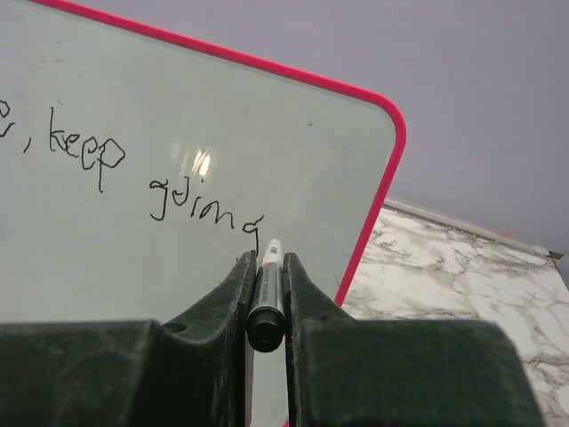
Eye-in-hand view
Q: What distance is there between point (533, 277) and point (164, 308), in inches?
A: About 22.9 in, straight-line.
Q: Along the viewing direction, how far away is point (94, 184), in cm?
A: It's about 23.5 cm away.
